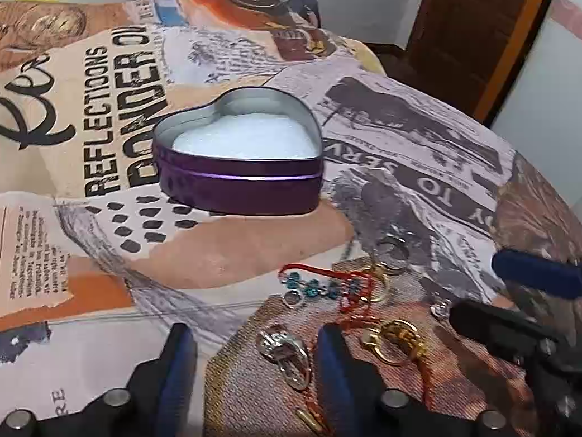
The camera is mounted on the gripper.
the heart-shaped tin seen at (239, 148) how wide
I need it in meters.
It measures about 0.090 meters.
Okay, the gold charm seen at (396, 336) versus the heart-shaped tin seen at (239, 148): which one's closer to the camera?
Should be the gold charm.
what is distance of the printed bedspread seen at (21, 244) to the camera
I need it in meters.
Its depth is about 0.138 meters.
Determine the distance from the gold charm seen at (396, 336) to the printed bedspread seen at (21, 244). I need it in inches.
Close to 7.1 inches.
